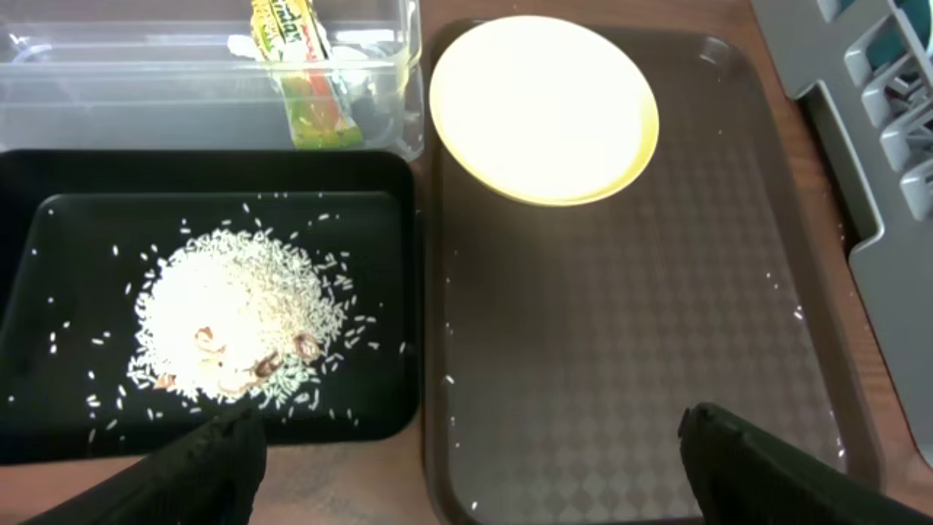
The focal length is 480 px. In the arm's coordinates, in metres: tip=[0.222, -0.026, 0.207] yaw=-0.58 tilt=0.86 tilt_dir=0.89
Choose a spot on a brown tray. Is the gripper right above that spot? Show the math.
Brown tray: pixel (627, 336)
Where the gripper would land: (425, 451)
Error right in the picture ≈ 0.139 m
Error up in the picture ≈ 0.078 m
Picture right, in the arm's axes = (cos(yaw), sin(yaw)) = (cos(-0.58), sin(-0.58)) = (0.836, -0.548)
Picture up, in the arm's axes = (-sin(yaw), cos(yaw)) = (0.548, 0.836)
Move = error right × picture right + error up × picture up = 0.139 × (0.836, -0.548) + 0.078 × (0.548, 0.836) = (0.159, -0.011) m
New position = tip + move = (0.222, -0.026) + (0.159, -0.011) = (0.381, -0.037) m
Distance to move = √(0.159² + (-0.011)²) = 0.159 m
Lined up (within 0.02 m)? 0.159 ≥ 0.02, so no
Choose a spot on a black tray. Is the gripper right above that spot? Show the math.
Black tray: pixel (44, 219)
Where the gripper would land: (425, 451)
Error right in the picture ≈ -0.267 m
Error up in the picture ≈ 0.142 m
Picture right, in the arm's axes = (cos(yaw), sin(yaw)) = (cos(-0.58), sin(-0.58)) = (0.836, -0.548)
Picture up, in the arm's axes = (-sin(yaw), cos(yaw)) = (0.548, 0.836)
Move = error right × picture right + error up × picture up = -0.267 × (0.836, -0.548) + 0.142 × (0.548, 0.836) = (-0.145, 0.265) m
New position = tip + move = (0.222, -0.026) + (-0.145, 0.265) = (0.077, 0.239) m
Distance to move = √((-0.145)² + 0.265²) = 0.302 m
Lined up (within 0.02 m)? 0.302 ≥ 0.02, so no
